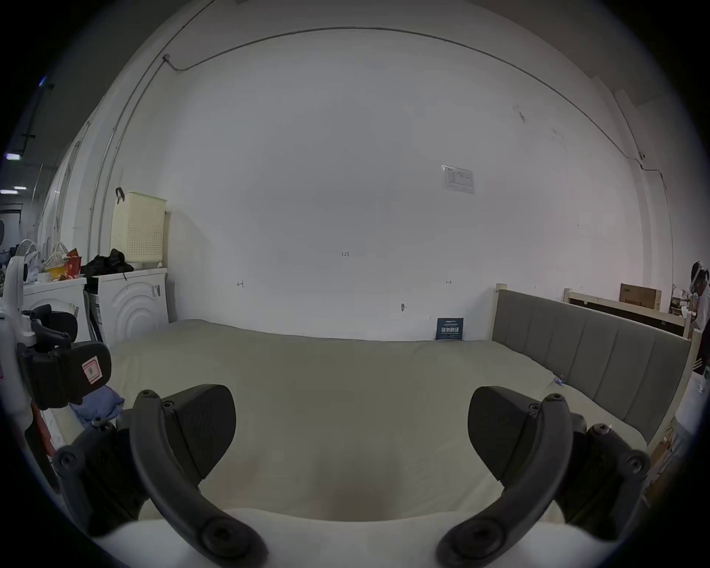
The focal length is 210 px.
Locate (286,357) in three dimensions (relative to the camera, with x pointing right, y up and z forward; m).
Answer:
(-0.292, -0.310, 0.825)

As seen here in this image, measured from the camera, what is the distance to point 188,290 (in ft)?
3.818

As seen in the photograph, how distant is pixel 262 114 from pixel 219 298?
1293mm

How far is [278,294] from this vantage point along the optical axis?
1157mm

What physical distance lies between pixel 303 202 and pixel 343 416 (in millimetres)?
1061

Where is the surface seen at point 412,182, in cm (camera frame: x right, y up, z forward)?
(33.2, 58.7, 109.4)

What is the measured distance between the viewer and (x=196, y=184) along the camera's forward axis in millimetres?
1098

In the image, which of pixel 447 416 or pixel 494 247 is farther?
pixel 494 247

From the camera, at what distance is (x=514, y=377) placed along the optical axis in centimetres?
60.1

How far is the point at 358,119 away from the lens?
105.2cm

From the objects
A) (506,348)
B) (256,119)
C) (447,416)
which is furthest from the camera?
(256,119)

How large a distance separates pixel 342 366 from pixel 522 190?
1.599 metres

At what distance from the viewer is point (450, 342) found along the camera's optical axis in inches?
42.62

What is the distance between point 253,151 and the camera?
42.43 inches

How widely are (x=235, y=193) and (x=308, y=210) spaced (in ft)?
1.688

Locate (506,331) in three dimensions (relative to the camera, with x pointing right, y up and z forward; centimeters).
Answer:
(81.9, -25.5, 93.1)

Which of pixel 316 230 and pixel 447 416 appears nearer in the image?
pixel 447 416

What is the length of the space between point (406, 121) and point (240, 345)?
1592 mm

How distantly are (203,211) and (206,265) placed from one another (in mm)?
375

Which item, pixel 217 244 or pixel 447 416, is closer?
pixel 447 416

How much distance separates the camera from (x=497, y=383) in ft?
1.976

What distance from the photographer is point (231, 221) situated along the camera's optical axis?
1.124 metres

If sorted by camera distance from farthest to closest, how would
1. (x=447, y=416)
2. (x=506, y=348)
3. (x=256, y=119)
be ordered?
(x=256, y=119) > (x=506, y=348) > (x=447, y=416)
